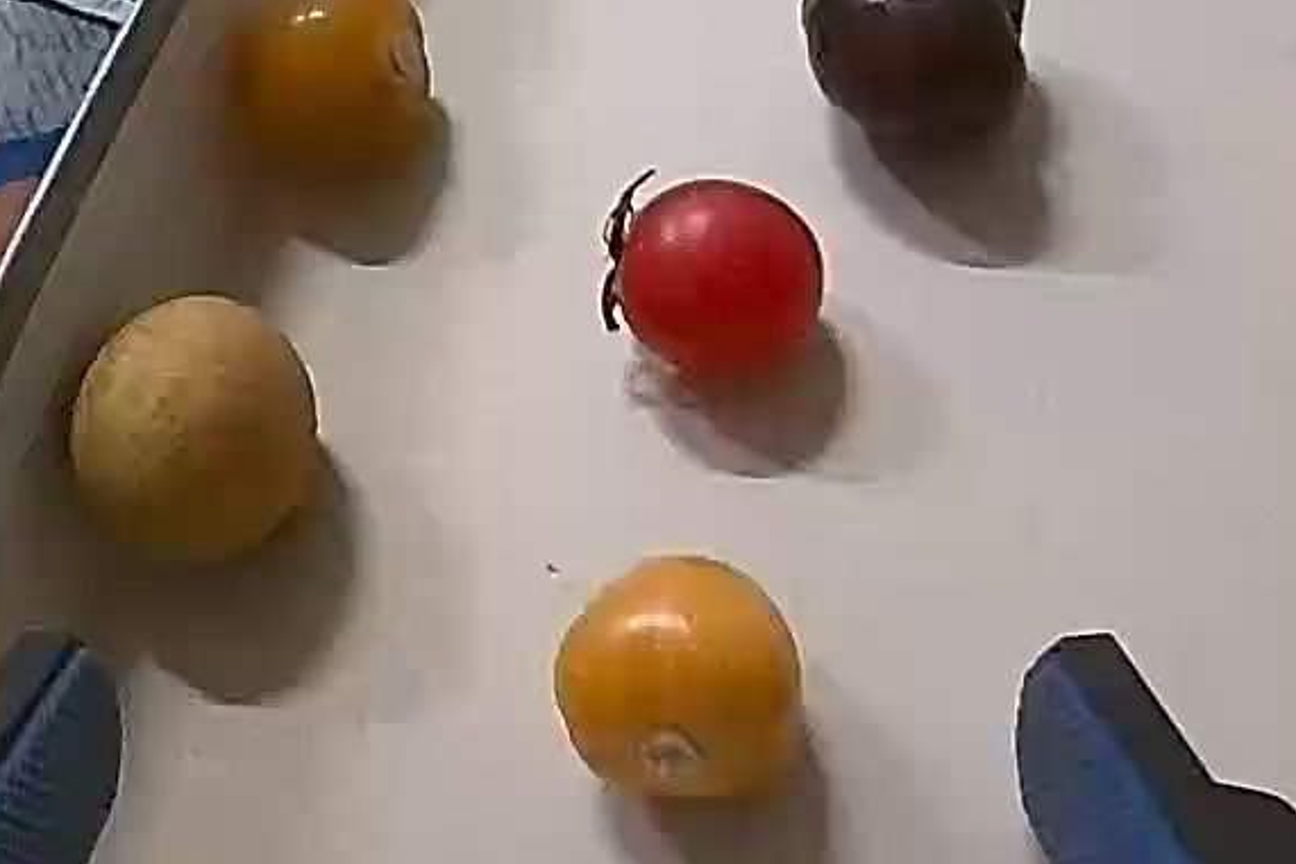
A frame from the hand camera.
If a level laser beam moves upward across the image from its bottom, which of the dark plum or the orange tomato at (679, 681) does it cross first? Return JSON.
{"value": "the orange tomato"}
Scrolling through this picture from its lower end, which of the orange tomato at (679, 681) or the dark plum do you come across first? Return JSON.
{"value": "the orange tomato"}
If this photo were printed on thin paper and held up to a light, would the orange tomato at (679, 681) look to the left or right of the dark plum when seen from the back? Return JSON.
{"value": "right"}
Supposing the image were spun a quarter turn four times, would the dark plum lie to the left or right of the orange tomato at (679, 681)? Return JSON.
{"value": "right"}
